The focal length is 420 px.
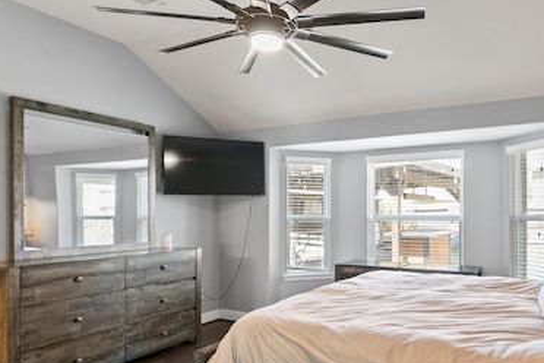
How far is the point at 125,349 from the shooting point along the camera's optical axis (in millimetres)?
3707

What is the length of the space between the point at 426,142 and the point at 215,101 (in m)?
2.44

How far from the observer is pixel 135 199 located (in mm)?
4511

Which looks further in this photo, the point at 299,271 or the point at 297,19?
the point at 299,271

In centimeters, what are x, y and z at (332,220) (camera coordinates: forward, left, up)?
(538, -83, -52)

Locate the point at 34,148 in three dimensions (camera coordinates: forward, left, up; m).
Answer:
(3.82, 1.87, 0.24)

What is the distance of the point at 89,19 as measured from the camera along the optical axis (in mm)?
4025

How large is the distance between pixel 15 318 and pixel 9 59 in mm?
1999

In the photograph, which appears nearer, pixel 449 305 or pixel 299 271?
pixel 449 305

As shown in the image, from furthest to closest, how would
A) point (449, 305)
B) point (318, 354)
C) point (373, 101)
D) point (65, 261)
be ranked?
point (373, 101), point (65, 261), point (449, 305), point (318, 354)

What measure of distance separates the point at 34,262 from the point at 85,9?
2.05m

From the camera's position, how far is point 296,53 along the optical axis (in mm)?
2620

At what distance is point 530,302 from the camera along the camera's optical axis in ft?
6.61

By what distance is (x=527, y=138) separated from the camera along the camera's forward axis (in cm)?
388

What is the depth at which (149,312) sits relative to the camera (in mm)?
3933

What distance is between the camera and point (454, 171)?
4621mm

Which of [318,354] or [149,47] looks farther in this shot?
[149,47]

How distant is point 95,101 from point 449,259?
13.2 ft

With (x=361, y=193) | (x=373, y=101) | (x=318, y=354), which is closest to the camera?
(x=318, y=354)

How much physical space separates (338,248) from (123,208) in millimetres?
2545

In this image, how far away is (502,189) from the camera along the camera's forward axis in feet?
13.8

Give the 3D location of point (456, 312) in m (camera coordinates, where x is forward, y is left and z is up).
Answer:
(1.91, -0.93, -0.66)

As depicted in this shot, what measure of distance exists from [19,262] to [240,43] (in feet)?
8.31
